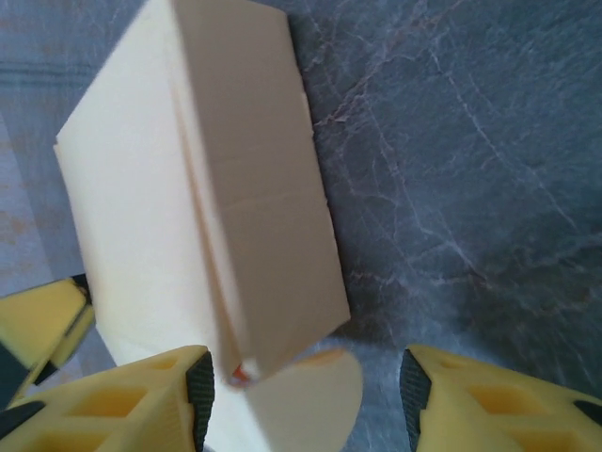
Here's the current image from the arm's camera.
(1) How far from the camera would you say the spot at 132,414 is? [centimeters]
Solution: 6.0 centimeters.
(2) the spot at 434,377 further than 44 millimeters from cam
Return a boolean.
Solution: True
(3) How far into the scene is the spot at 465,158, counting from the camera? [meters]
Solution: 0.087 meters.
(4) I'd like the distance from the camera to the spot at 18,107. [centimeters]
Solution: 47.4 centimeters.
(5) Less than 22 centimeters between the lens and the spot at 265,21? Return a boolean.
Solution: True
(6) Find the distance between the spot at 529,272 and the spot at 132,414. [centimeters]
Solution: 8.5 centimeters.
